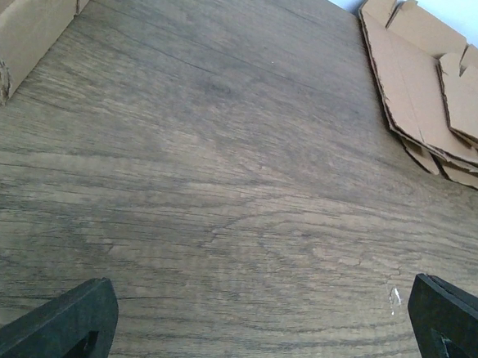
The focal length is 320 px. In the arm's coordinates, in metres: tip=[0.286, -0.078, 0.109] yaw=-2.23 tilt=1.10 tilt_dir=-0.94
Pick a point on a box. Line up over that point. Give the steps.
Box: pixel (29, 25)
Where the gripper would land: (174, 338)
Gap right in the picture ≈ -0.112 m
Gap up in the picture ≈ 0.145 m
Picture right, in the arm's axes = (cos(yaw), sin(yaw)) = (cos(-2.23), sin(-2.23)) = (-0.612, -0.790)
Picture up, in the arm's axes = (-sin(yaw), cos(yaw)) = (0.790, -0.612)
Move = gap right × picture right + gap up × picture up = -0.112 × (-0.612, -0.790) + 0.145 × (0.790, -0.612) = (0.183, 0.000) m
Target = tip + move = (0.286, -0.078) + (0.183, 0.000) = (0.469, -0.078) m
Distance to move = √(0.183² + 0.000²) = 0.183 m
Lined up to begin with (within 0.02 m)? 0.183 ≥ 0.02, so no
